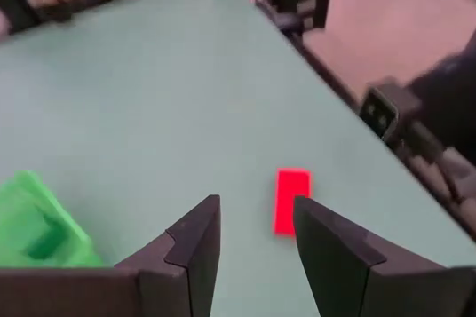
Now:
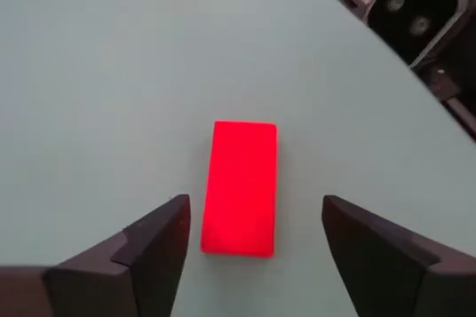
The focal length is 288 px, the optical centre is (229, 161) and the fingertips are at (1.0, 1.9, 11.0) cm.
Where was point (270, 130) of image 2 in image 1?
[306, 174]
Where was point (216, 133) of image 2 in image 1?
[279, 177]
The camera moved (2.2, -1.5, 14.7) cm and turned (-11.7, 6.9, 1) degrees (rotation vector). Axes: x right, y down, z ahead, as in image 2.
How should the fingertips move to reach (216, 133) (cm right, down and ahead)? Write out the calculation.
Same point in image 1: (279, 177)
Lens distortion: small
Corrected for the turn = (279, 177) rotated by (11.7, -6.9, -1) degrees = (244, 117)
Parallax in x = 244 - 216 = 28 px
Pixels from centre = 244 - 229 = 15 px
Depth = (focal length * move right - pixels from centre * move ahead) / parallax = (288 * 2.2 - 15 * 14.7) / 28 = (633.6 - 220.5) / 28 = 413.1 / 28 = 14.8 cm
Right of the camera = (x - centre x) * depth / focal length = (216 - 229) * 14.8 / 288 = -0.7 cm
Down from the camera = (y - centre y) * depth / focal length = (133 - 161) * 14.8 / 288 = -1.4 cm
Offset = (right, down, depth) - fingertips = (-0.7, -1.4, 14.8) - (1.0, 1.9, 11.0) = (-1.7, -3.3, 3.8) cm
Is that point where the fingertips would close? no
